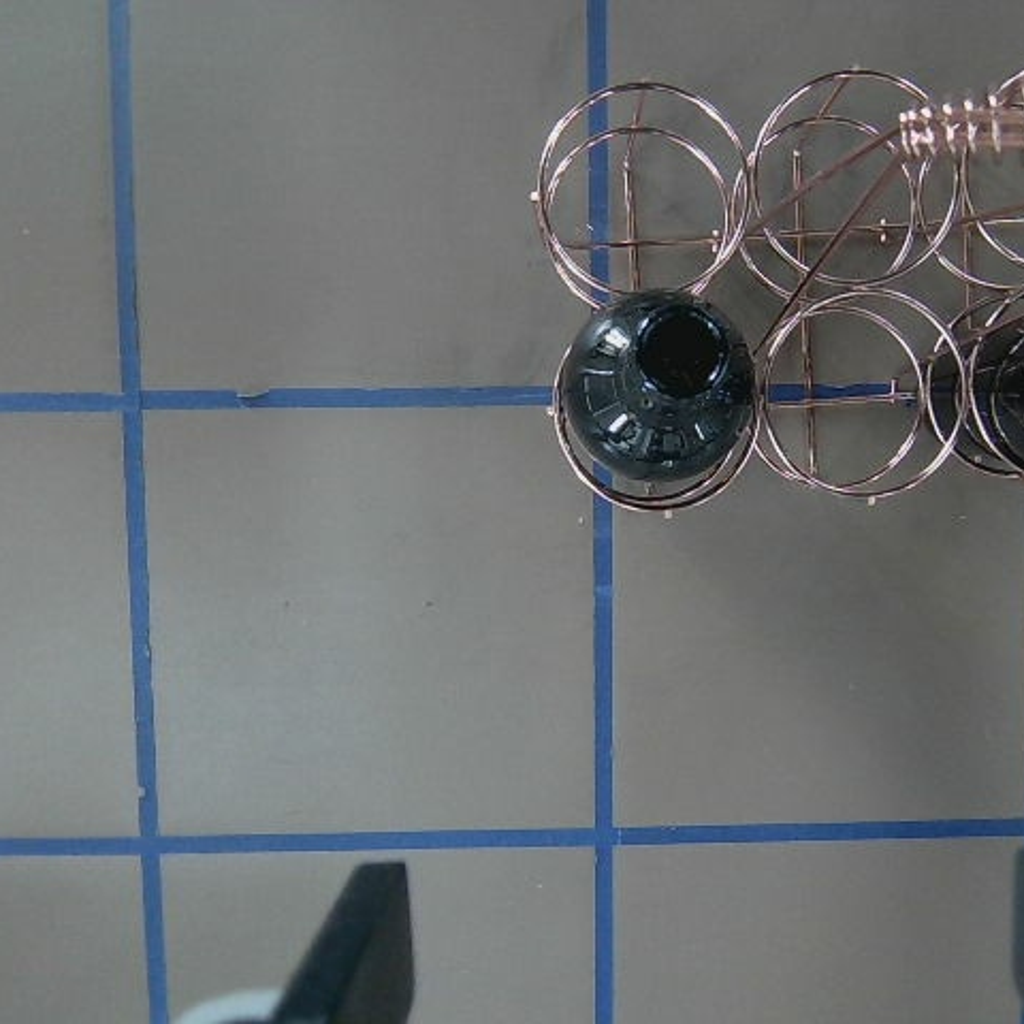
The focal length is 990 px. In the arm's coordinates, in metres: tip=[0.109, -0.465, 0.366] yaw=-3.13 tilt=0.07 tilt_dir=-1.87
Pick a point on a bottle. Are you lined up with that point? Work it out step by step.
Bottle: at (658, 374)
Where the gripper would land: (642, 601)
Offset right in the picture: about -0.002 m
Offset up in the picture: about 0.093 m
Picture right, in the arm's axes = (cos(yaw), sin(yaw)) = (cos(-3.13), sin(-3.13)) = (-1.000, -0.012)
Picture up, in the arm's axes = (-sin(yaw), cos(yaw)) = (0.012, -1.000)
Move = offset right * picture right + offset up * picture up = -0.002 * (-1.000, -0.012) + 0.093 * (0.012, -1.000) = (0.003, -0.093) m
New position = tip + move = (0.109, -0.465) + (0.003, -0.093) = (0.112, -0.558) m
Distance to move = sqrt(0.003^2 + (-0.093)^2) = 0.093 m
Lined up (within 0.02 m)? 0.093 >= 0.02, so no
